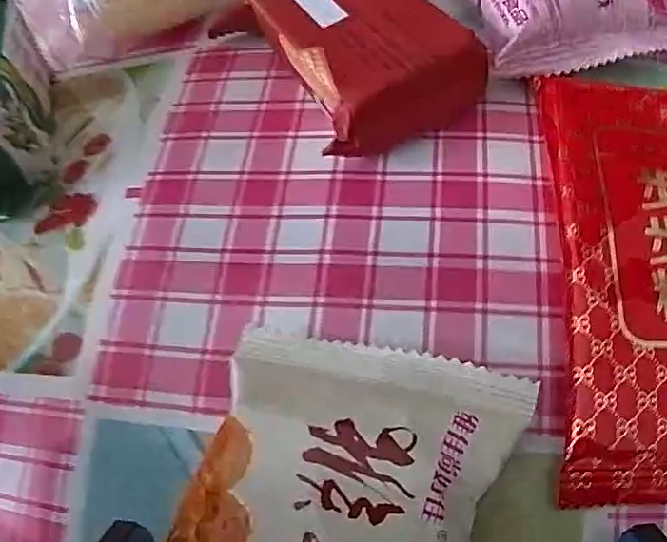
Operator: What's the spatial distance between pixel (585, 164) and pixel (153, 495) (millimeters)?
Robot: 127 millimetres
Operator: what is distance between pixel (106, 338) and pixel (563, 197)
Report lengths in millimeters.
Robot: 117 millimetres
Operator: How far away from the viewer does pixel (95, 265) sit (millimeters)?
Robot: 152 millimetres
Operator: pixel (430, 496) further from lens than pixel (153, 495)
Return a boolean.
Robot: false
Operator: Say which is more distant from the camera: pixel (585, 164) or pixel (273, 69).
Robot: pixel (273, 69)
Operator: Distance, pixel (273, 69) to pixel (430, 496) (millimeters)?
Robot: 136 millimetres
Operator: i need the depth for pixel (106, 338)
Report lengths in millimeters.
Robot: 141 millimetres
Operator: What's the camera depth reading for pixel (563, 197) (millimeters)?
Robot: 129 millimetres
